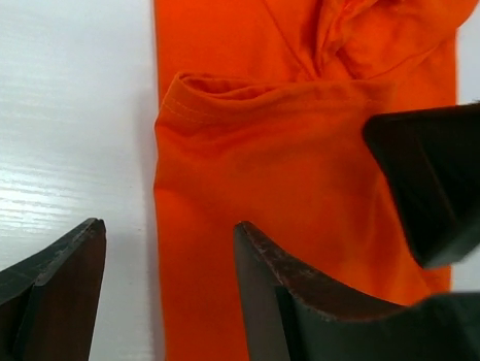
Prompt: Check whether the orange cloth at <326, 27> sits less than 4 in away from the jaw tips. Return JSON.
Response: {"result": false}

